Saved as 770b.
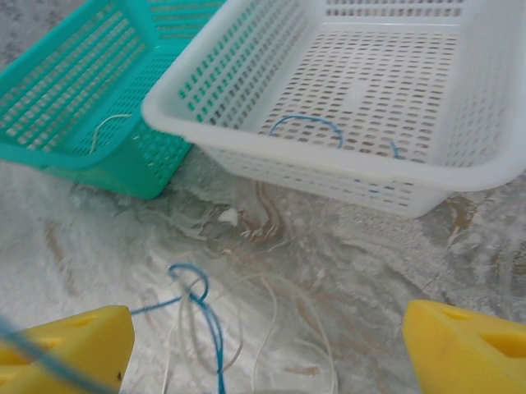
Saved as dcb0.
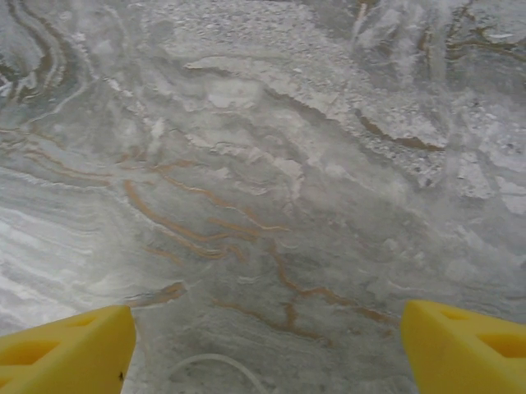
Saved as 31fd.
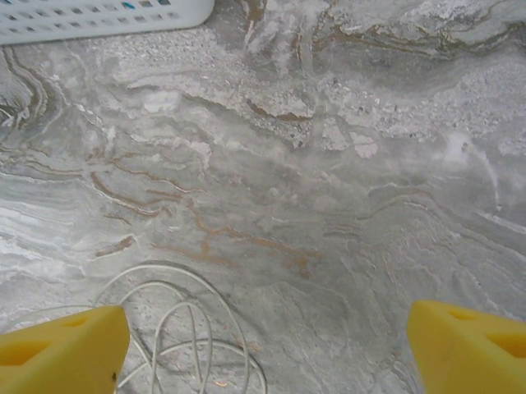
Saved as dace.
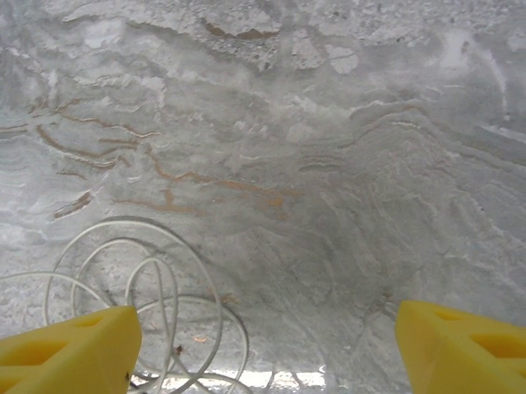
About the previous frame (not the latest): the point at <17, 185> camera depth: 20.0 centimetres
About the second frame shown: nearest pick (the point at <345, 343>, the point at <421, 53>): The point at <345, 343>
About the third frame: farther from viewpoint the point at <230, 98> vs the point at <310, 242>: The point at <230, 98>
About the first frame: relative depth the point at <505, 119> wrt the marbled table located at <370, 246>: -7.9 centimetres
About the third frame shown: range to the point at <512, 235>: 15.1 centimetres
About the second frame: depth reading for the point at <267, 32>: 15.1 centimetres
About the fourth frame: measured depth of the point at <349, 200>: 13.7 centimetres
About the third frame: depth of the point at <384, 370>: 14.5 centimetres
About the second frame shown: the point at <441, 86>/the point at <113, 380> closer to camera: The point at <113, 380>
